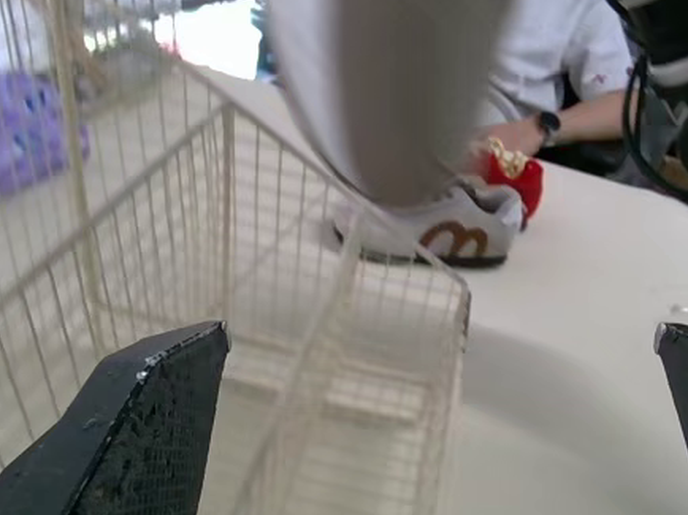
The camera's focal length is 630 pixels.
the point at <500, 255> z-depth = 56 centimetres.
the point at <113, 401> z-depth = 7 centimetres.
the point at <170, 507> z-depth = 8 centimetres.
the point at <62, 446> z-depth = 6 centimetres.
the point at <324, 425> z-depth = 38 centimetres.
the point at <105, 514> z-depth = 6 centimetres.
